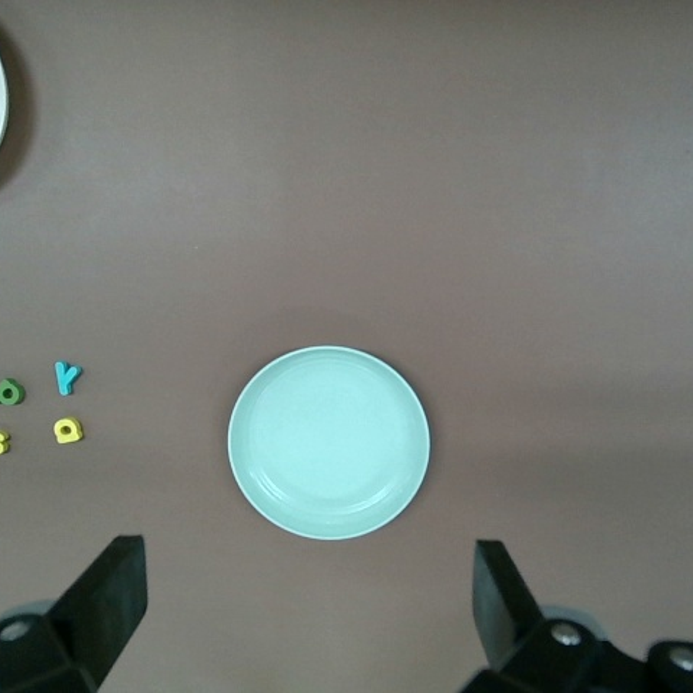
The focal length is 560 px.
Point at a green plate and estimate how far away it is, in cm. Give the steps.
Position in the image: (331, 443)
Edges: (229, 433), (428, 453)
Span in pixels = √((428 − 229)² + (453 − 433)²) = 200 px
Actual span ≈ 19.7 cm
Distance = focal length × actual span ÷ span in pixels = 560 × 19.7 ÷ 200 = 55.2 cm
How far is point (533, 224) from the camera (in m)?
0.53
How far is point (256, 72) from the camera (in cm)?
51.8
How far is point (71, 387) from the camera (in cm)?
57.5
